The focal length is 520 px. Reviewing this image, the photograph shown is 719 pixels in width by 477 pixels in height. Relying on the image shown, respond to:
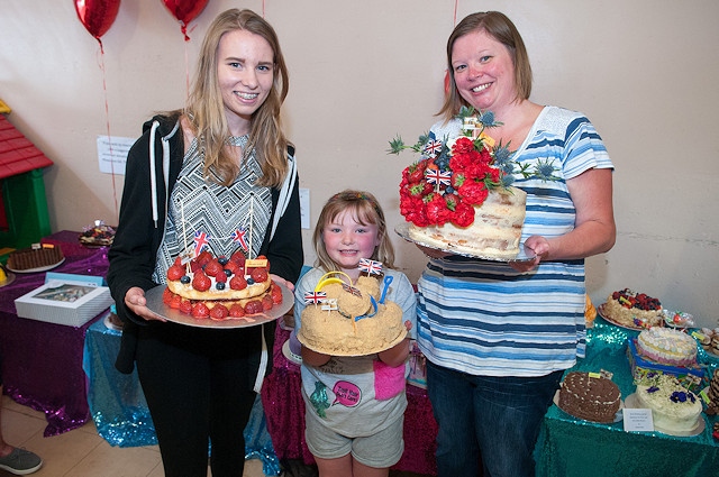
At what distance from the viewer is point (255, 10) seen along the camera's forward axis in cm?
326

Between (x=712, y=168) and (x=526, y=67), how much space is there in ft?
5.64

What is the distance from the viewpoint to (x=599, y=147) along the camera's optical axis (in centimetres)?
148

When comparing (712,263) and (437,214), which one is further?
(712,263)

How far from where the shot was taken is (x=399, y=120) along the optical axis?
3.16m

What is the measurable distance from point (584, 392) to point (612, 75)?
164 cm

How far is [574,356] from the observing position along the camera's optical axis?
162 centimetres

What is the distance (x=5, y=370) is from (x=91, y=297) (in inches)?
34.0

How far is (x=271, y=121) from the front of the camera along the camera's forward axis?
5.91ft

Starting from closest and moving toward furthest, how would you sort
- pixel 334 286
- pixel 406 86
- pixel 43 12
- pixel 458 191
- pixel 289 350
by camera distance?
pixel 458 191
pixel 334 286
pixel 289 350
pixel 406 86
pixel 43 12

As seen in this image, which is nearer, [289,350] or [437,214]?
[437,214]

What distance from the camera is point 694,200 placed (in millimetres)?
2771

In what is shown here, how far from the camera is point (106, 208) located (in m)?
4.11

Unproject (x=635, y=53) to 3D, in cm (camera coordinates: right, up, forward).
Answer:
(142, 96, 268)

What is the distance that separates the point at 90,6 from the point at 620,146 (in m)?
3.31

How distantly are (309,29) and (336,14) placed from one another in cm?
20

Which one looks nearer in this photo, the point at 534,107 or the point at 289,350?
the point at 534,107

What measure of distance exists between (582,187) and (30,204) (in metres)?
4.07

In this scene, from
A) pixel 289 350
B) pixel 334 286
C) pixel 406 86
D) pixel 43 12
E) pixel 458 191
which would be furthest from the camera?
pixel 43 12

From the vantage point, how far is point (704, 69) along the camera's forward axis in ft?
8.57

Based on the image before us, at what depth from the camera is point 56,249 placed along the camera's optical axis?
3.58 metres

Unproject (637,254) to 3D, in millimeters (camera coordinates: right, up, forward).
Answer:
(1579, -89, 2951)

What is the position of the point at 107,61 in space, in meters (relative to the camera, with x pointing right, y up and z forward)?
(-1.80, 1.27, 3.70)
